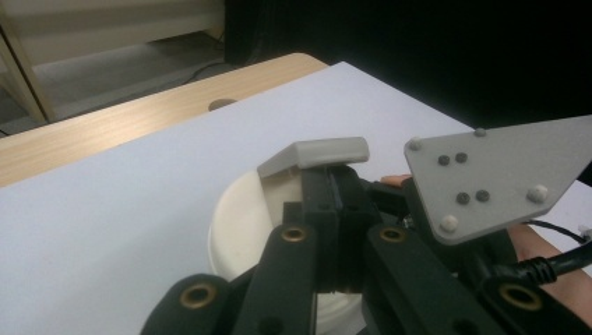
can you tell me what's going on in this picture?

a dark gripper is reaching over a round, off-white dish-like object and a pale angular piece on a white sheet covering a wooden table, with a hand partly visible at the right.

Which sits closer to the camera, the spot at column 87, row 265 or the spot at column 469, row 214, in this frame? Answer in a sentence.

I'd say the spot at column 469, row 214.

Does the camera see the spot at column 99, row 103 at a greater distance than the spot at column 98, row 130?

Yes.

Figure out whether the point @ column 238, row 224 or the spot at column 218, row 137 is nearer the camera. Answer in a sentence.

The nearer one is the point @ column 238, row 224.

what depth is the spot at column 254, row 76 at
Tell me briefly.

Approximately 20.2 inches.

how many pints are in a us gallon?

there are 8 pints in a us gallon.

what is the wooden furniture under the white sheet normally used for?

it's a table, normally used for working at or putting things on.

